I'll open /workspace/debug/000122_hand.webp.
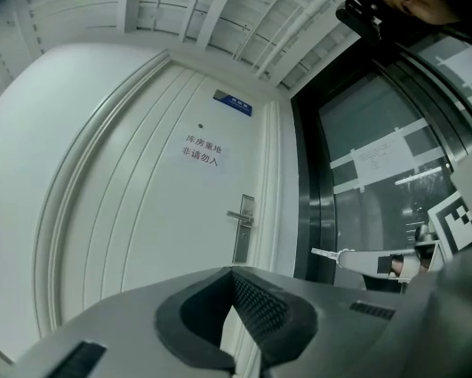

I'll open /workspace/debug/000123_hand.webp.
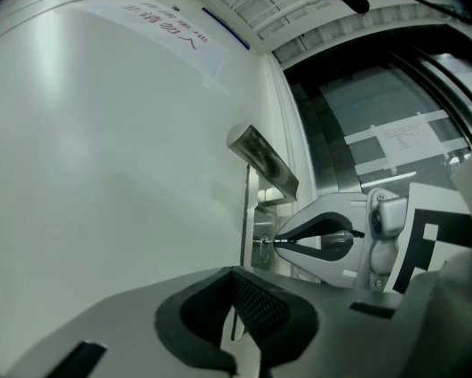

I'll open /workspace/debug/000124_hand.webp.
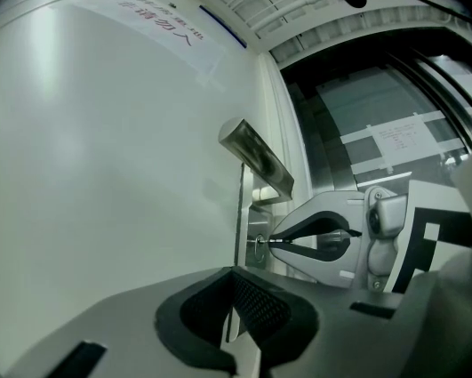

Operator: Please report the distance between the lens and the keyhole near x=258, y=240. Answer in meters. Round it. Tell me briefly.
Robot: 0.17 m.
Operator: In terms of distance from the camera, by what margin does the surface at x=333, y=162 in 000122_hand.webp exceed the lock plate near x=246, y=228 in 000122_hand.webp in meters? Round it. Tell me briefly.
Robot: About 0.16 m.
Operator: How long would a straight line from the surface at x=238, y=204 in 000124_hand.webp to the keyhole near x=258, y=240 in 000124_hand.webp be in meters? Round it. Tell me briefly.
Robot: Around 0.06 m.
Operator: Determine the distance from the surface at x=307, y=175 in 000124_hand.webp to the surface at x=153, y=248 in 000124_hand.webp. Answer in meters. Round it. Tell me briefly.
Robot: ~0.34 m
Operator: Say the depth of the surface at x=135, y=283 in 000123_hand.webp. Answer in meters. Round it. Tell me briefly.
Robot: Looks like 0.07 m.
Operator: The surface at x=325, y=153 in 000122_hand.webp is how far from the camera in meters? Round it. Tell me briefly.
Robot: Looks like 0.84 m.
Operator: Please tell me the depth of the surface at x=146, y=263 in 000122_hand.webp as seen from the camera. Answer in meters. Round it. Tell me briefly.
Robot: Somewhere near 0.40 m.
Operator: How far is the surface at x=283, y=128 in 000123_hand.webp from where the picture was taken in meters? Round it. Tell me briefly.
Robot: 0.31 m from the camera.
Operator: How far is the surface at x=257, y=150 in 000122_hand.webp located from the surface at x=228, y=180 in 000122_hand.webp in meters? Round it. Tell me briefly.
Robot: 0.30 m or so.
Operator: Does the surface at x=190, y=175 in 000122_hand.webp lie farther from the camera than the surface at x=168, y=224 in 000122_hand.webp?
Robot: yes
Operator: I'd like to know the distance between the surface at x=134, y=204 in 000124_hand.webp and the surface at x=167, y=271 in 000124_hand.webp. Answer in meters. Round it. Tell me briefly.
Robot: Around 0.06 m.
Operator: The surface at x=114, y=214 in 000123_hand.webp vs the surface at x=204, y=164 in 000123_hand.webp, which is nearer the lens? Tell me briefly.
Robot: the surface at x=114, y=214 in 000123_hand.webp
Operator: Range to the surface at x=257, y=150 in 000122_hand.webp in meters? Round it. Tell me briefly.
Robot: Roughly 0.81 m from the viewpoint.
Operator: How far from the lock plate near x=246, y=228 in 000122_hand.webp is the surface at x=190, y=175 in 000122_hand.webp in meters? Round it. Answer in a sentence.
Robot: They're about 0.36 m apart.
